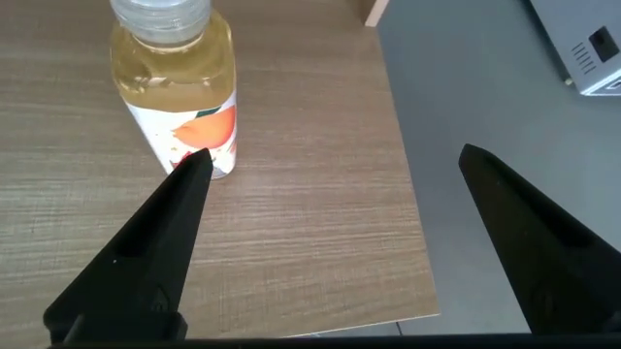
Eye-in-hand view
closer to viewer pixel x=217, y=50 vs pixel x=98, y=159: Pixel x=217, y=50.
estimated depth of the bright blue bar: Not in view.
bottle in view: True.
